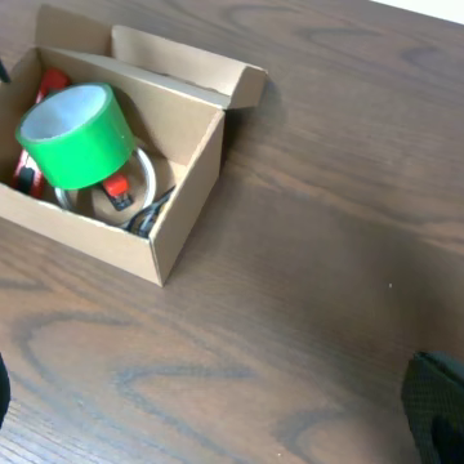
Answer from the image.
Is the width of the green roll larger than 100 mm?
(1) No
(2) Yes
(1) No
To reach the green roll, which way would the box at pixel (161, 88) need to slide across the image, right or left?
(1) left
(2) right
(1) left
